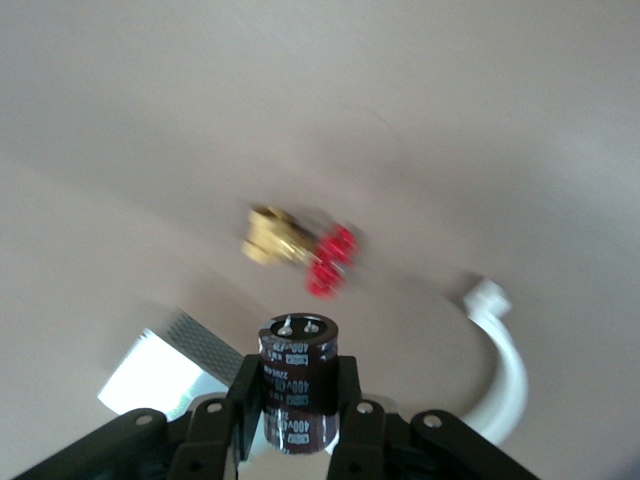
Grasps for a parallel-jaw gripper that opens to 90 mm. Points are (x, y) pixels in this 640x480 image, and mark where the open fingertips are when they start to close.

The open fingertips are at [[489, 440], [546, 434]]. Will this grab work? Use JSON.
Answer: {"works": false, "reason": "misses"}

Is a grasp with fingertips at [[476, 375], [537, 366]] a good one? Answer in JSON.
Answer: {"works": true}

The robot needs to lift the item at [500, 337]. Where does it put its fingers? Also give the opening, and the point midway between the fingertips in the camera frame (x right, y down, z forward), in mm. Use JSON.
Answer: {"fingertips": [[484, 358], [530, 355]], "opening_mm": 33, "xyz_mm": [141, 87, 295]}

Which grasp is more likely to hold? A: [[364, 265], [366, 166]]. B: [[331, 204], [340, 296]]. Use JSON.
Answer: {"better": "B", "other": "slips"}

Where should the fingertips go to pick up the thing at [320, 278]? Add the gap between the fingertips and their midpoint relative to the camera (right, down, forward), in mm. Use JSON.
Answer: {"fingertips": [[332, 195], [332, 303]], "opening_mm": 82, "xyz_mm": [6, 6, 273]}

